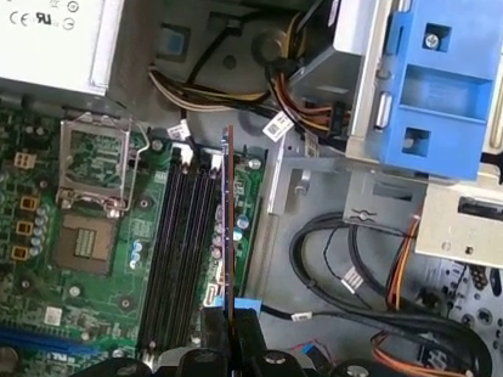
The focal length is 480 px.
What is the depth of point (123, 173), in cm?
33.3
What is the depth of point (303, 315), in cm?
34.6
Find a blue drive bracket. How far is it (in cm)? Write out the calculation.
Pixel: (442, 50)
Opposite edges: (383, 62), (494, 83)
Size in pixels = sqrt((494 - 383)**2 + (83 - 62)**2) = 113 px
Actual size ~ 4.5 cm
Depth = focal length * actual size / size in pixels = 480 * 4.5 / 113 = 19.1 cm
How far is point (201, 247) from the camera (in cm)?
34.7
